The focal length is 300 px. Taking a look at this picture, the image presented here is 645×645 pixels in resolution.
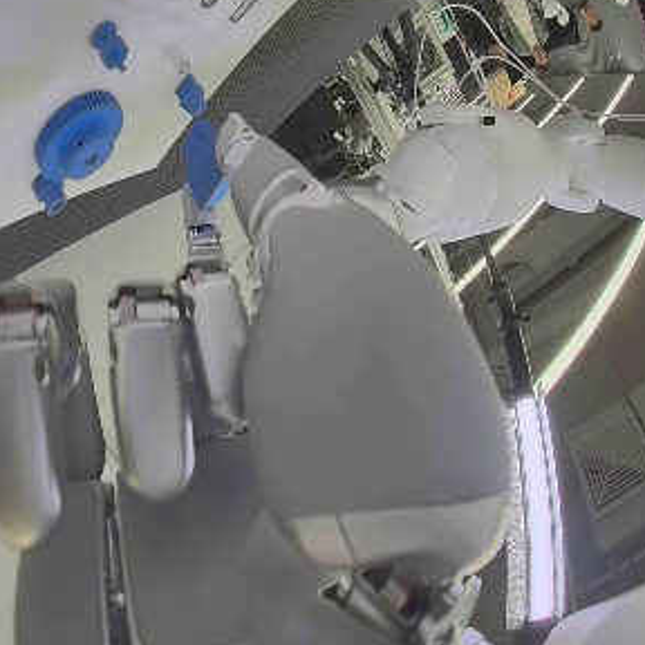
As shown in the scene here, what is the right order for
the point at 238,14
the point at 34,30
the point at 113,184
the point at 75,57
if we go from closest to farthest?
1. the point at 34,30
2. the point at 75,57
3. the point at 238,14
4. the point at 113,184

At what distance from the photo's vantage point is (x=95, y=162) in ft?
0.485

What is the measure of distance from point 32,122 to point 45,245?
0.636 ft

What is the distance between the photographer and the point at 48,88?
8.8 cm

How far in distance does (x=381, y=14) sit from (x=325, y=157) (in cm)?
145.5

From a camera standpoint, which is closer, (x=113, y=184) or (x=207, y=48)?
(x=207, y=48)

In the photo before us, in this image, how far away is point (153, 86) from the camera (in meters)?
0.164

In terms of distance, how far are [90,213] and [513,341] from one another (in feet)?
2.624

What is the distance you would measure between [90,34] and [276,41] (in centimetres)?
21.9

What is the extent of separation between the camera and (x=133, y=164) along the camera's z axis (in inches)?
9.76

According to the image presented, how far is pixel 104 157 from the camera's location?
0.153m

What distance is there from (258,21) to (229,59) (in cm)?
4.6

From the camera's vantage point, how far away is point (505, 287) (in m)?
0.645

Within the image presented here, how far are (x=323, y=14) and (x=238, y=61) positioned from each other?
0.122 metres

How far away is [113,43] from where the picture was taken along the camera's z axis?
9.2 cm

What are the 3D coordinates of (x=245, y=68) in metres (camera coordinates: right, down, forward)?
(-0.076, -0.213, 0.261)

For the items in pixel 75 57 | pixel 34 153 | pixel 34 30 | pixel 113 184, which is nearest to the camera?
pixel 34 30

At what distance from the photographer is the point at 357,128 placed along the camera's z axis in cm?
172.4

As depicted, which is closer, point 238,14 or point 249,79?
point 238,14

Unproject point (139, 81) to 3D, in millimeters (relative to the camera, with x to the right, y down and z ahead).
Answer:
(-120, -127, 148)

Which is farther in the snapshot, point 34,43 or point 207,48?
point 207,48

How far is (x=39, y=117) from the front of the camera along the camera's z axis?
0.097 meters

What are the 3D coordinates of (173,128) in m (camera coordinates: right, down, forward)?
(-0.148, -0.154, 0.250)
